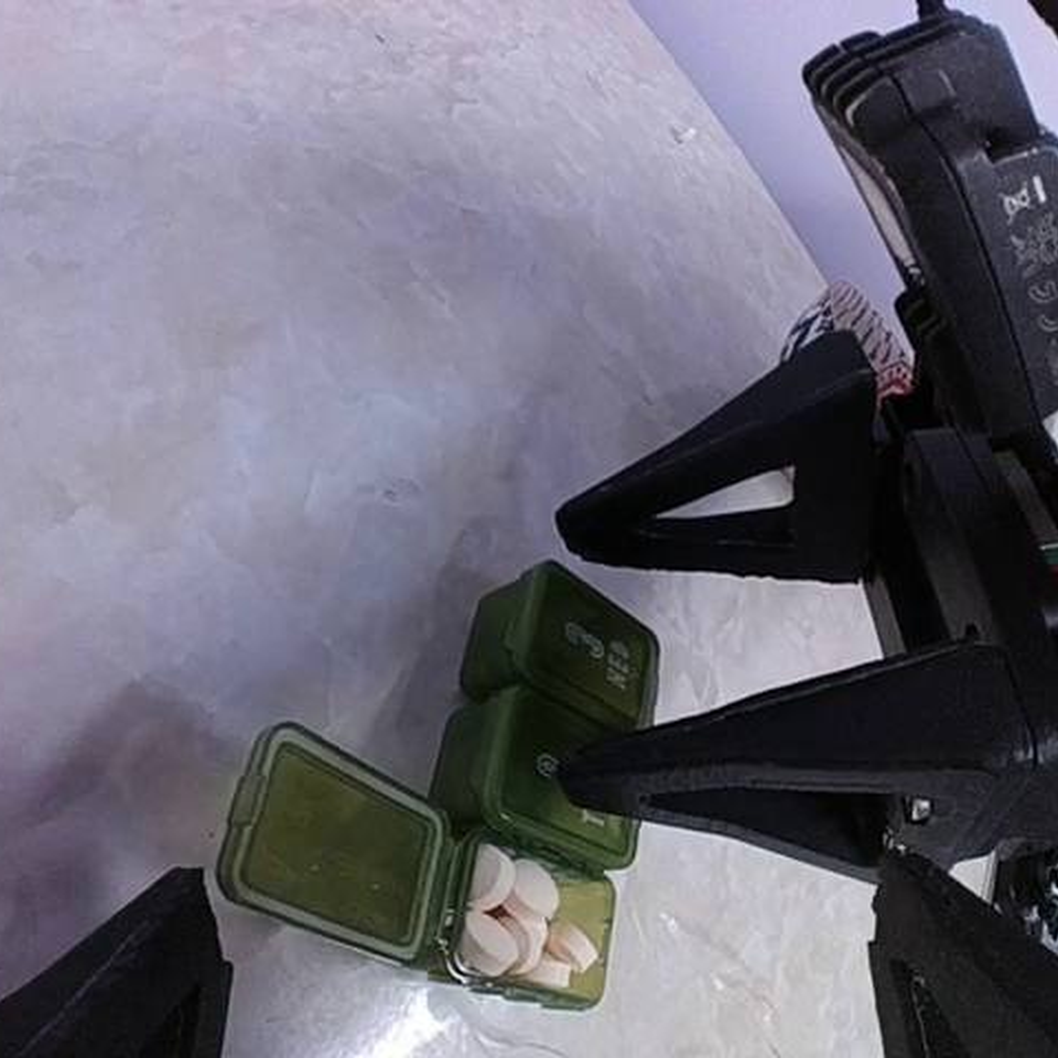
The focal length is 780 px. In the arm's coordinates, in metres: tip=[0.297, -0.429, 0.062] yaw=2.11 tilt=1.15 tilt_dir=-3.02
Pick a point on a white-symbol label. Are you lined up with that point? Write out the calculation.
White-symbol label: at (1037, 210)
Where the gripper would land, going straight down: (415, 920)
Offset right in the image ≈ 0.002 m
Offset up in the image ≈ 0.063 m
Image right, in the arm's axes = (cos(yaw), sin(yaw)) = (cos(2.11), sin(2.11)) = (-0.513, 0.858)
Image up, in the arm's axes = (-sin(yaw), cos(yaw)) = (-0.858, -0.513)
Move = offset right × image right + offset up × image up = 0.002 × (-0.513, 0.858) + 0.063 × (-0.858, -0.513) = (-0.055, -0.031) m
Target = tip + move = (0.297, -0.429) + (-0.055, -0.031) = (0.242, -0.460) m
Distance to move = √((-0.055)² + (-0.031)²) = 0.063 m
Lined up (within 0.02 m)? 0.063 ≥ 0.02, so no
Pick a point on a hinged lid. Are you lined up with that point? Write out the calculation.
Hinged lid: at (331, 843)
Where the gripper would land, going straight down: (415, 920)
Offset right in the image ≈ -0.017 m
Offset up in the image ≈ 0.011 m
Image right, in the arm's axes = (cos(yaw), sin(yaw)) = (cos(2.11), sin(2.11)) = (-0.513, 0.858)
Image up, in the arm's axes = (-sin(yaw), cos(yaw)) = (-0.858, -0.513)
Move = offset right × image right + offset up × image up = -0.017 × (-0.513, 0.858) + 0.011 × (-0.858, -0.513) = (-0.001, -0.020) m
Target = tip + move = (0.297, -0.429) + (-0.001, -0.020) = (0.296, -0.449) m
Distance to move = √((-0.001)² + (-0.020)²) = 0.02002 m
Lined up (within 0.02 m)? 0.02002 ≥ 0.02, so no
